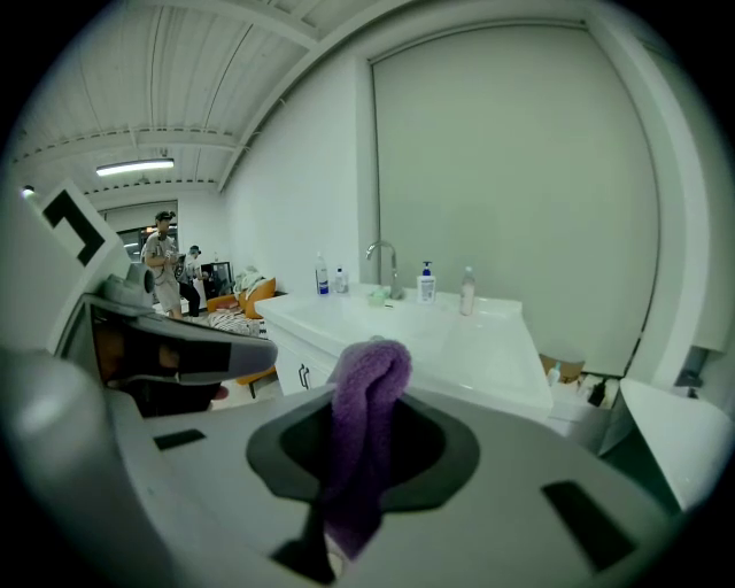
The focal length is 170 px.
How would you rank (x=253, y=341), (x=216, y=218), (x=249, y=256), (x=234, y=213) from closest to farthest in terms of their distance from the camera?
(x=253, y=341) < (x=249, y=256) < (x=234, y=213) < (x=216, y=218)

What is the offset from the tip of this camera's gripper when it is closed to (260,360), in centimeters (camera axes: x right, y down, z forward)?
(-7.6, -0.5, 0.9)

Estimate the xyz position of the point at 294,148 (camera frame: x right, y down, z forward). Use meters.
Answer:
(-0.608, -1.210, 1.099)

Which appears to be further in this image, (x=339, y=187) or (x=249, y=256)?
(x=249, y=256)

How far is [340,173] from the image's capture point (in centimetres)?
88.8

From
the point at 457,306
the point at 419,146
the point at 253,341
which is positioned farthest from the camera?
the point at 419,146

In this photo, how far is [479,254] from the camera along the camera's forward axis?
0.734 metres

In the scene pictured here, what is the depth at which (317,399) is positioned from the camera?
0.082 m

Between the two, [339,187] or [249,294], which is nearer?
[339,187]

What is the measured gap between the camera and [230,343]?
0.095 m

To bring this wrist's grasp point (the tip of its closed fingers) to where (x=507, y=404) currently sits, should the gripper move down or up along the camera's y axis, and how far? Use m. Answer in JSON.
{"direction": "down", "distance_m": 0.105}

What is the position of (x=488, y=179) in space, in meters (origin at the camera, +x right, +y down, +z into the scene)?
(0.553, -0.541, 0.617)

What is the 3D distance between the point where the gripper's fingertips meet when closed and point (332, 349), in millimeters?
320

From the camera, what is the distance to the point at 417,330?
47.0cm

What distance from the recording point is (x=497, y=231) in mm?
658

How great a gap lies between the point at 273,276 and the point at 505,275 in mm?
1888

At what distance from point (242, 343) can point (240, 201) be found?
3076 millimetres

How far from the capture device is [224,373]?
0.092 metres

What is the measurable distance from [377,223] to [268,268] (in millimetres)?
1343

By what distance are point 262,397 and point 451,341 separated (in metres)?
1.400

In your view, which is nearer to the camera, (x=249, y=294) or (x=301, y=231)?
(x=301, y=231)

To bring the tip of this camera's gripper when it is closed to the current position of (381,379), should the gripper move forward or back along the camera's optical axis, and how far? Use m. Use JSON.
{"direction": "back", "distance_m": 0.020}

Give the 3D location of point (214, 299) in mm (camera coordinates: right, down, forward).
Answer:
(-2067, 34, 1864)

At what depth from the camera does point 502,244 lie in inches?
26.02

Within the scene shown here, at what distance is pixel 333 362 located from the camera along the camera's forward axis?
482mm

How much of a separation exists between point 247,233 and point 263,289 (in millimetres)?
1095

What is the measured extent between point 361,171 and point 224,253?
3.823 m
